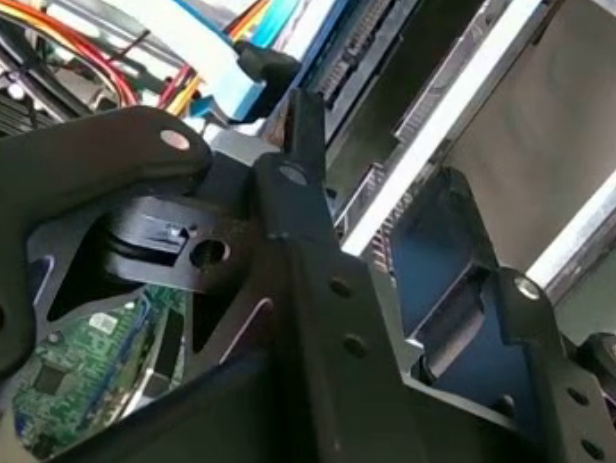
Q: If you stretched a string from the surface at (170, 172) straight to the surface at (536, 277), how long would it be? In centimeters, please.
A: Roughly 11.0 cm in a straight line.
Q: What is the depth value of the surface at (472, 388)? In centimeters, please.
A: Looks like 11.1 cm.
Q: what depth is the surface at (397, 147) at
In centimeters, please.
A: Approximately 17.6 cm.
Q: From this vantage point, how far off is the surface at (322, 367)? In centimeters, please.
A: The depth is 7.7 cm.
Q: Determine whether the surface at (482, 372) is positioned farther from the camera than the surface at (536, 277). Write 1 for yes and 0 for no.
A: 0
Q: What depth would a depth sensor at the camera report for the surface at (88, 126)? In centimeters, please.
A: It's about 10.2 cm away.
